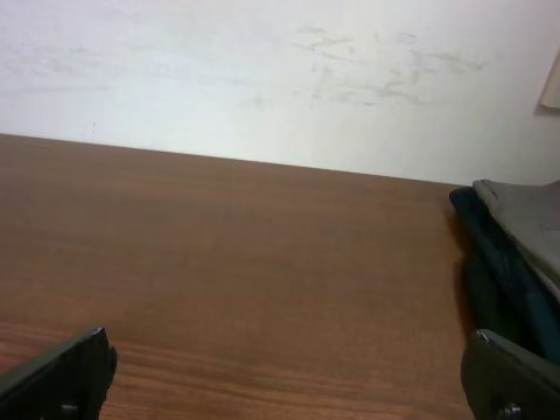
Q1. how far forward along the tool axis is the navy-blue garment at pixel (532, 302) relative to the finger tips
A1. Around 0.204 m forward.

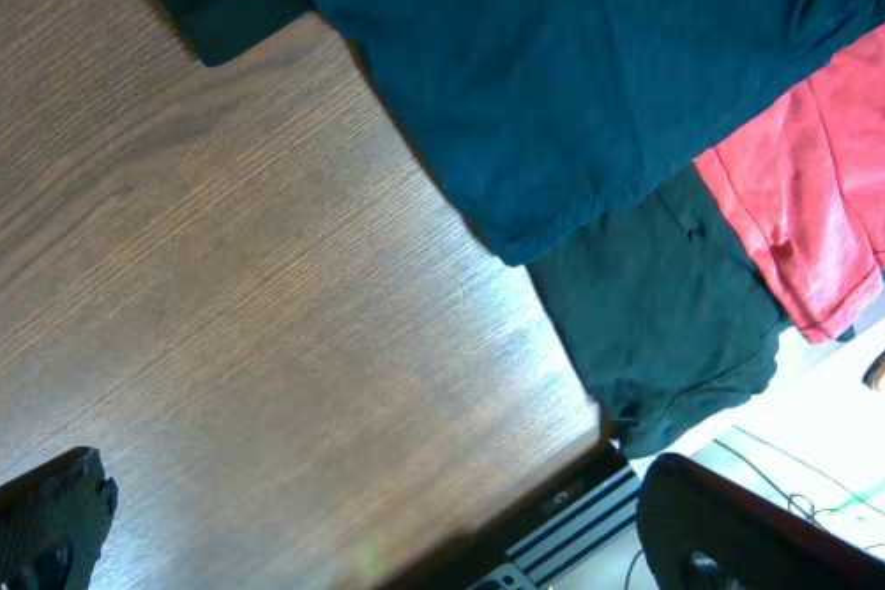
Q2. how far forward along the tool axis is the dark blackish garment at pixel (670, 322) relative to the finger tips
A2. Around 0.228 m forward.

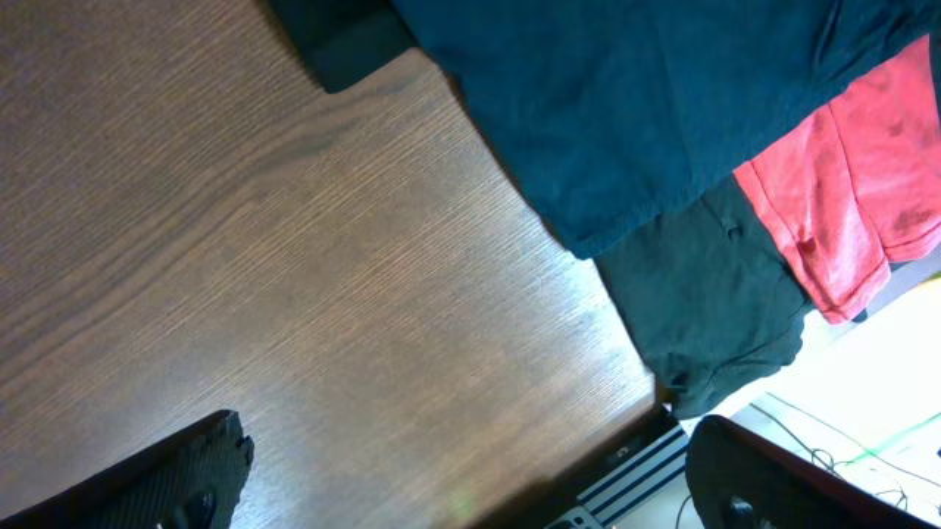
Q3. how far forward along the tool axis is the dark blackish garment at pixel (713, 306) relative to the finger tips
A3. Around 0.228 m forward.

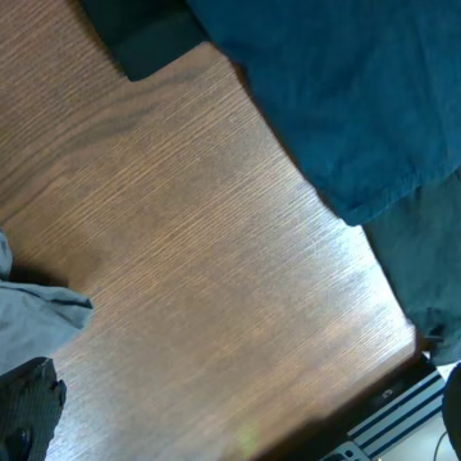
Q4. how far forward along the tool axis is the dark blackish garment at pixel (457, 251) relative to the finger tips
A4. Around 0.227 m forward.

